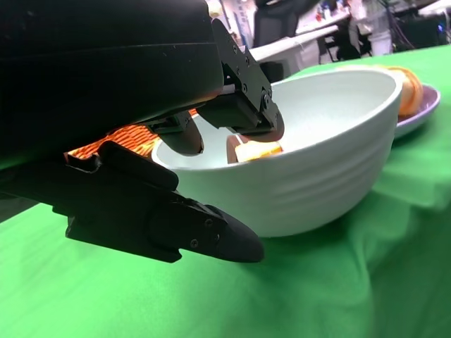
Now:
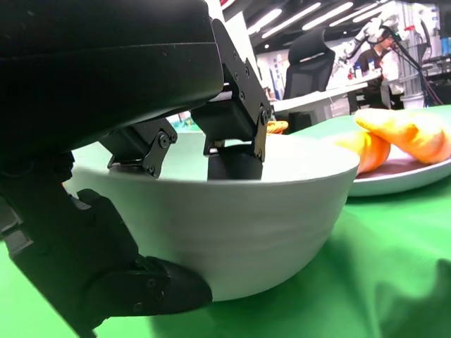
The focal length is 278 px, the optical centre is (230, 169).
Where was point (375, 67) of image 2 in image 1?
[344, 5]
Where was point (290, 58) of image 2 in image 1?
[257, 2]
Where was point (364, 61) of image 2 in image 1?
[332, 0]
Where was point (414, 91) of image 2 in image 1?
[381, 30]
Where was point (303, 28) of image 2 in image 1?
out of view
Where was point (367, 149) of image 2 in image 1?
hidden
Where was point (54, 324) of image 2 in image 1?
[85, 297]
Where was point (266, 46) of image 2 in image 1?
out of view
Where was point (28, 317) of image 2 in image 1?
[57, 293]
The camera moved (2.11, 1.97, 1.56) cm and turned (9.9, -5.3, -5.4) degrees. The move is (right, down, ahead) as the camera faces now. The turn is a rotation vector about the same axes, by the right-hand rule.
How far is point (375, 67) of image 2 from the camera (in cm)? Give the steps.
Same point in image 1: (344, 5)
Lens distortion: small
Corrected for the turn = (344, 5) rotated by (-9.9, 5.3, 5.4) degrees = (377, 71)
Disparity in y = 71 - 67 = 4 px, too small to triangulate
Estimated depth ~ 244.1 cm
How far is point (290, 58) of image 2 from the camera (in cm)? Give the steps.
Same point in image 1: (257, 2)
Lens distortion: small
Corrected for the turn = (257, 2) rotated by (-9.9, 5.3, 5.4) degrees = (292, 64)
Disparity in y = 64 - 58 = 6 px, too small to triangulate
Estimated depth ~ 192.5 cm
